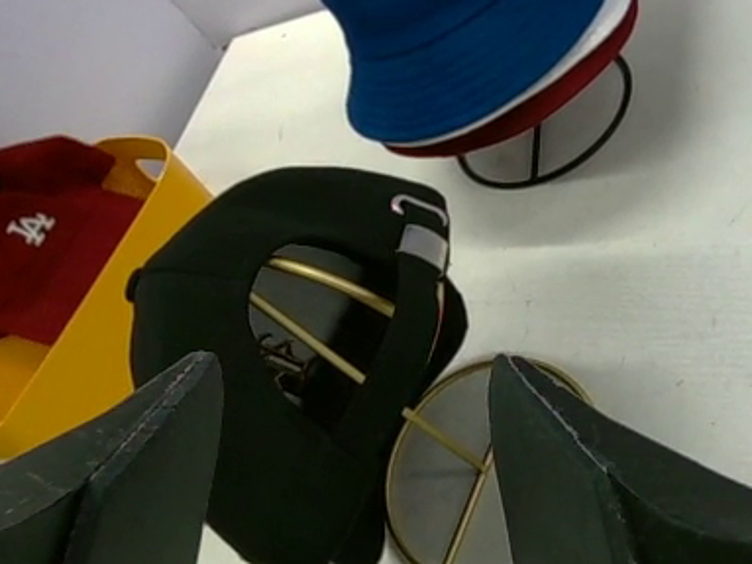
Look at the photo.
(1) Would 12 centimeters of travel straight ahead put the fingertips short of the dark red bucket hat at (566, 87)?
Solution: Yes.
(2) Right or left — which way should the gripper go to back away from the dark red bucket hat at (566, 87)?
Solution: Left.
